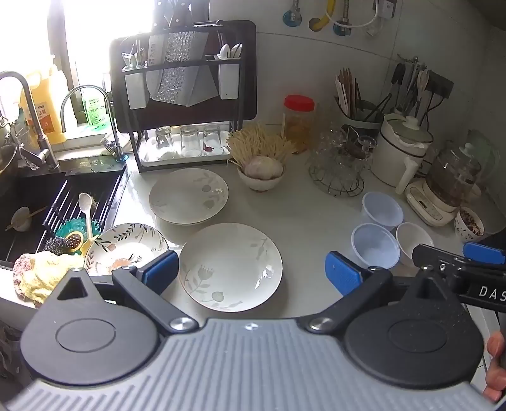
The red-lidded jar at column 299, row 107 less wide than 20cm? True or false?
true
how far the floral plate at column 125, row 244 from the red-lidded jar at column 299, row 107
Going straight from the floral plate at column 125, row 244 to the red-lidded jar at column 299, row 107 covers 58.5cm.
